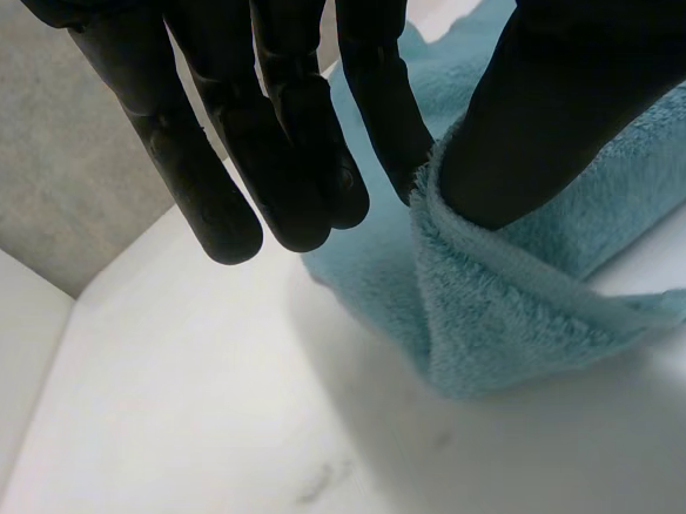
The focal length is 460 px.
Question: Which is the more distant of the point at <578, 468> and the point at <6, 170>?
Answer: the point at <6, 170>

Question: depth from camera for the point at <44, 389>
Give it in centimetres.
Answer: 48.3 centimeters

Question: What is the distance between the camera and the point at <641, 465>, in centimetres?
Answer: 12.8 centimeters

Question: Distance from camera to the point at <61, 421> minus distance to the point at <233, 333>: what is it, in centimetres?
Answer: 7.9 centimeters

